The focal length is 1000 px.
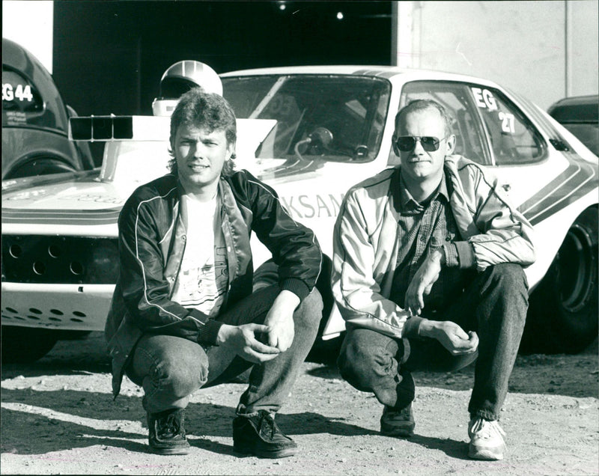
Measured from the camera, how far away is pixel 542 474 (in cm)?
332

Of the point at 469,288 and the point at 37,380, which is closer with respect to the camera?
the point at 469,288

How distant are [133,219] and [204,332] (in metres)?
0.44

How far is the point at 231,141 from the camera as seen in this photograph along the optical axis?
3.47 meters

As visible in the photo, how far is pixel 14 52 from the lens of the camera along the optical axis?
6.92 meters

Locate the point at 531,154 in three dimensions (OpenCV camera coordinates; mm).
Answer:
(1317, -473, 5688)

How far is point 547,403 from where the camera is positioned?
4.45 metres

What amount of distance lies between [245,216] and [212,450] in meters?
0.84

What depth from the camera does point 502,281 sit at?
3.51 m

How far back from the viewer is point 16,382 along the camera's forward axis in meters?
4.88

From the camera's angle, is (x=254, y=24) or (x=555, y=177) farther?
(x=254, y=24)

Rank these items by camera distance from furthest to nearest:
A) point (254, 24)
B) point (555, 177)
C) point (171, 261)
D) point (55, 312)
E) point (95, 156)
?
1. point (254, 24)
2. point (95, 156)
3. point (555, 177)
4. point (55, 312)
5. point (171, 261)

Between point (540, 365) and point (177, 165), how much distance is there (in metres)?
2.76

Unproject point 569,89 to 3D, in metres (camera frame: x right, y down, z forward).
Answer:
(2.33, -1.28, 8.66)

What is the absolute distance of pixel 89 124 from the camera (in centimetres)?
458

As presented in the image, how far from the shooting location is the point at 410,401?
3758 millimetres

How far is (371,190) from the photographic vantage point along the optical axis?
3.74 metres

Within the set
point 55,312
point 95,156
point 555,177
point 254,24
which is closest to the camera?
point 55,312

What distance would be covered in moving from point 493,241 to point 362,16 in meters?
6.90

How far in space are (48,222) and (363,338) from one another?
5.32 feet

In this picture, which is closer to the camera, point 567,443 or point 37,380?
point 567,443

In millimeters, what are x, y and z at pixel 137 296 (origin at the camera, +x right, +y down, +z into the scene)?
(-517, 187, 3201)

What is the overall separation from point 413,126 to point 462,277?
58 centimetres
